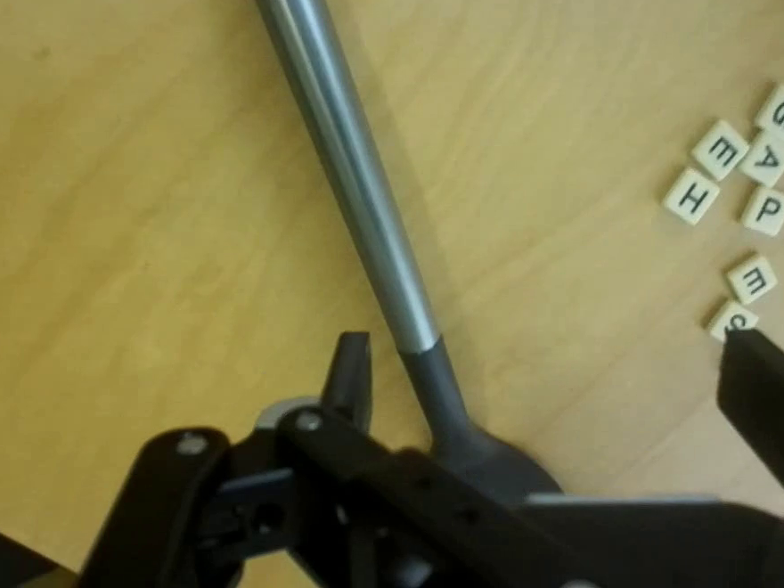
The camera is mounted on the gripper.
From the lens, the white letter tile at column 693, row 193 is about 27.7 centimeters away.
